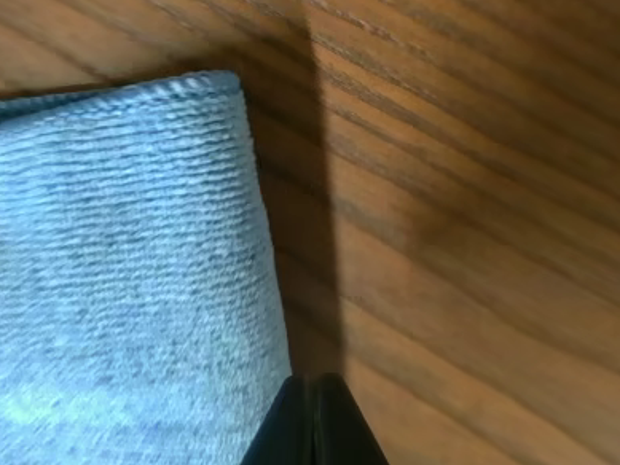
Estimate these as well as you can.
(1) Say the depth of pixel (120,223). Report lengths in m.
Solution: 0.109 metres
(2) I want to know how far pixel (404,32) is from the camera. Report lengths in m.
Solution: 0.113 metres
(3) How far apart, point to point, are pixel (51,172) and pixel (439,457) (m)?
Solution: 0.126 metres
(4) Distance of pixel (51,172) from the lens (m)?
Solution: 0.110 metres
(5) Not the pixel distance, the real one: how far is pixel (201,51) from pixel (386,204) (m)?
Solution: 0.057 metres
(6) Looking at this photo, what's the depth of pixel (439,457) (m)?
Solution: 0.147 metres
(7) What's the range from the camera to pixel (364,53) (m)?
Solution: 0.115 metres
